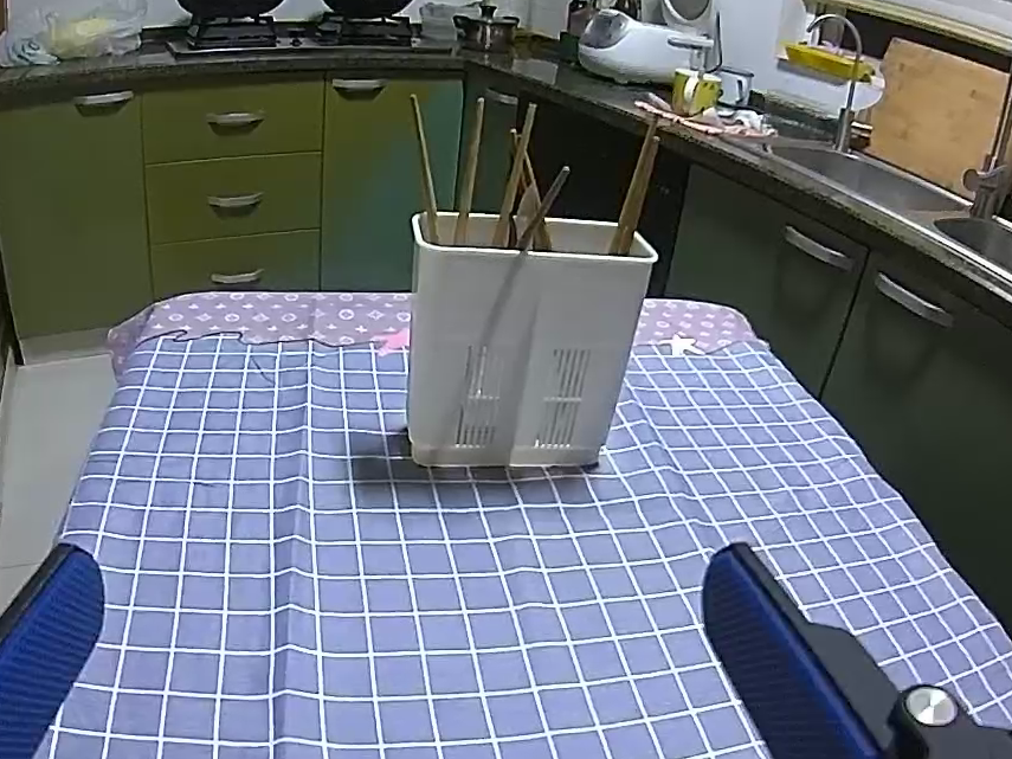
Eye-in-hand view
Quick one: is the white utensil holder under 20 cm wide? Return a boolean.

True

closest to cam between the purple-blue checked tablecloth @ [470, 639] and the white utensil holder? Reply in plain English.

The purple-blue checked tablecloth, I think.

